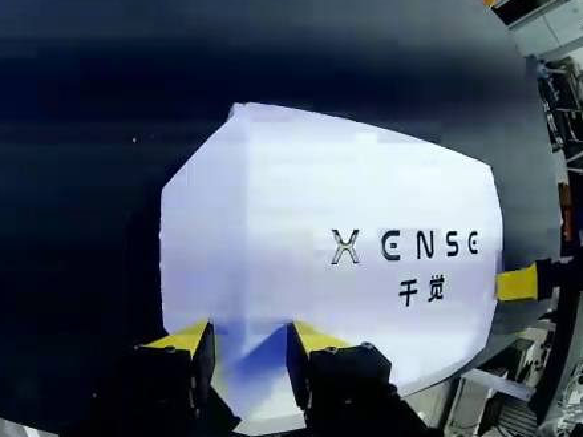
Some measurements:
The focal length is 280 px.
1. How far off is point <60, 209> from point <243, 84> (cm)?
12.7 centimeters
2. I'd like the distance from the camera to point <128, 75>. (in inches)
5.0 inches
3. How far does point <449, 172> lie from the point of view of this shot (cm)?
15.0 centimeters
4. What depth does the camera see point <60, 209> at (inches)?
4.3 inches
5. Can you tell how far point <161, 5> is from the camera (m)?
0.136 meters
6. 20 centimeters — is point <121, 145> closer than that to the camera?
yes
